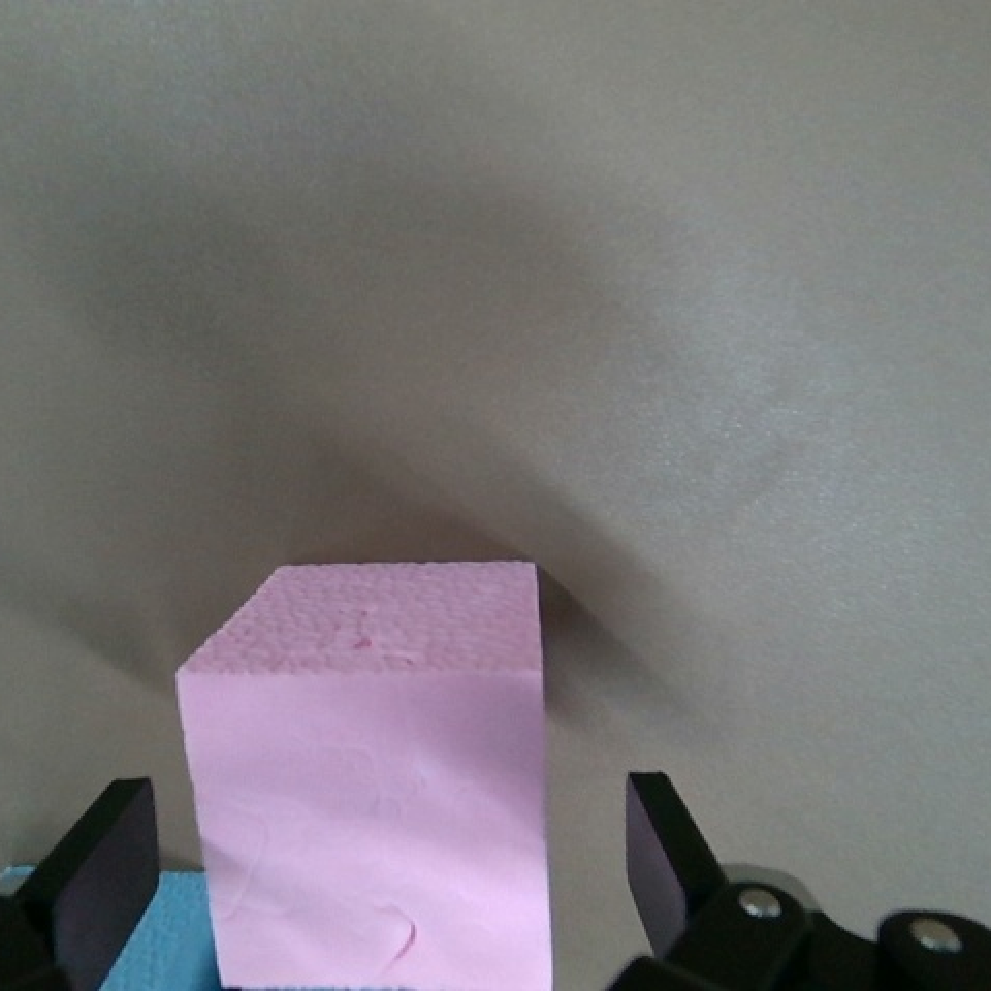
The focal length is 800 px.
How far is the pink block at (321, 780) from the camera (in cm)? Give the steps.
Real size ≈ 5.8 cm
Endpoints: (195, 784), (544, 774)
Size in pixels = √((544 − 195)² + (784 − 774)²) = 349 px
Distance = focal length × real size ÷ size in pixels = 800 × 5.8 ÷ 349 = 13.3 cm
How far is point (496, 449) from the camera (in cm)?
17.6
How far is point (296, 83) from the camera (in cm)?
16.2
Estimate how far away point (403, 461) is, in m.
0.18
